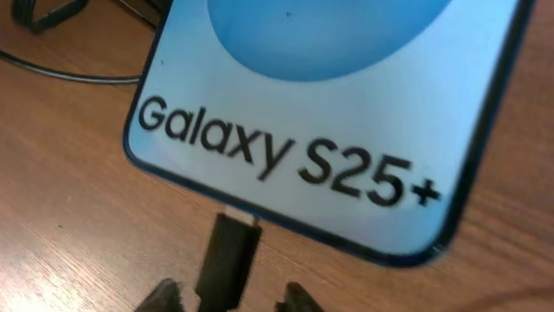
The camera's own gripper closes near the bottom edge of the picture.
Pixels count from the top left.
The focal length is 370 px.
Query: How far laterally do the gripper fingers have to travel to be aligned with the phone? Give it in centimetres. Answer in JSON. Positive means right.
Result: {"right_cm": 1.8}
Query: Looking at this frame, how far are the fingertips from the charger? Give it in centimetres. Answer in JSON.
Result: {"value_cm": 2.4}
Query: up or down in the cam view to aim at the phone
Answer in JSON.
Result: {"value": "up"}
